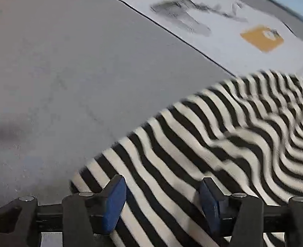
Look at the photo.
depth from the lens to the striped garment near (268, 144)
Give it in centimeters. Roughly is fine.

21 centimeters

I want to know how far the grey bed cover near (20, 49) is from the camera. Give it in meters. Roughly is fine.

0.33 meters

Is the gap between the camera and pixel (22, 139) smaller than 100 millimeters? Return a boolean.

false

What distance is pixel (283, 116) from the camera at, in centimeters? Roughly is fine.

23 centimeters

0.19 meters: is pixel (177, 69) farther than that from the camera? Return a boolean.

true

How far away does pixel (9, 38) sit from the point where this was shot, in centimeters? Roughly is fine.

34 centimeters

